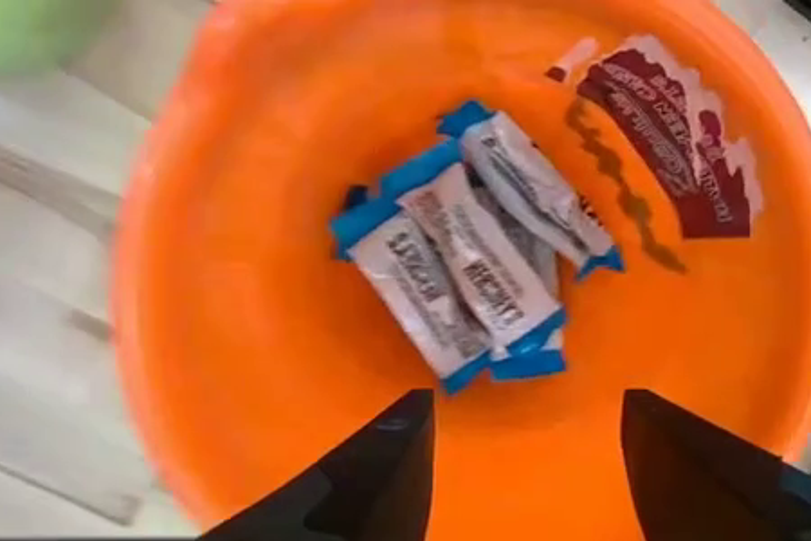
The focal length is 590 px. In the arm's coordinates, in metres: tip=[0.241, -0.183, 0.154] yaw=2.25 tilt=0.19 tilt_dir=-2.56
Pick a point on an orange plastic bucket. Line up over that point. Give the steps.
Orange plastic bucket: at (267, 354)
Where the gripper would land: (508, 318)
Error right in the picture ~ -0.076 m
Error up in the picture ~ -0.003 m
Picture right, in the arm's axes = (cos(yaw), sin(yaw)) = (cos(2.25), sin(2.25)) = (-0.628, 0.778)
Picture up, in the arm's axes = (-sin(yaw), cos(yaw)) = (-0.778, -0.628)
Move = error right * picture right + error up * picture up = -0.076 * (-0.628, 0.778) + (-0.003) * (-0.778, -0.628) = (0.050, -0.057) m
Goal = tip + move = (0.241, -0.183) + (0.050, -0.057) = (0.291, -0.240) m
Length of the move = sqrt(0.050**2 + (-0.057)**2) = 0.076 m
Lined up before the move (within 0.02 m)? 0.076 >= 0.02, so no
